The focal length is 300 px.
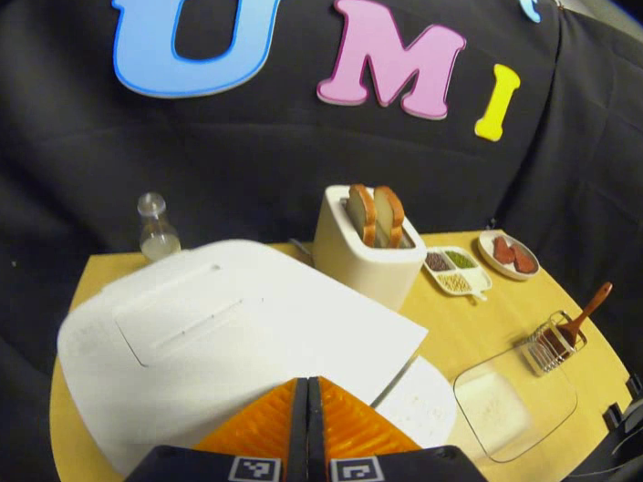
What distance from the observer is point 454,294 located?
1.802 ft

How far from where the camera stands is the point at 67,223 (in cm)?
44.2

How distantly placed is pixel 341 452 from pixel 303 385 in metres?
0.062

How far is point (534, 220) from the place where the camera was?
2.857 ft

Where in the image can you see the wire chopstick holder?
(550, 345)

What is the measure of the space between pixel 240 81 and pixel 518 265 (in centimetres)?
79.8

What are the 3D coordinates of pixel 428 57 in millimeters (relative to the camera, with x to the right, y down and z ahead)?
(247, -469, 504)

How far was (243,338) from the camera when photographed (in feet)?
0.605

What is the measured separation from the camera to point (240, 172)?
1.761ft

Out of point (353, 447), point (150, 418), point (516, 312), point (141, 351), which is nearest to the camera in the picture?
point (353, 447)

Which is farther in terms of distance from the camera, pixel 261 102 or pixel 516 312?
pixel 516 312

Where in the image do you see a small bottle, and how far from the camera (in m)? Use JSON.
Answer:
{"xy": [157, 233], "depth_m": 0.357}

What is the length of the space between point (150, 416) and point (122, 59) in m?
0.545

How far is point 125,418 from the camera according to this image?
4.40 inches

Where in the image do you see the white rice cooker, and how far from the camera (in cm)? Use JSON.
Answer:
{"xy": [229, 346], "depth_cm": 17.6}

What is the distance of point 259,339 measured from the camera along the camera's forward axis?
18.5cm

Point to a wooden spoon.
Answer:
(586, 309)

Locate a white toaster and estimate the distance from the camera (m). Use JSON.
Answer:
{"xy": [361, 258], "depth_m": 0.378}

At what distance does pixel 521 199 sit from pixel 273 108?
2.975ft

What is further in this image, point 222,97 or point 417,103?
point 417,103

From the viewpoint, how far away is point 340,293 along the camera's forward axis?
0.764 feet

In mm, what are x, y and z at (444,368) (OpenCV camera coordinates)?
(203, 230, 400)
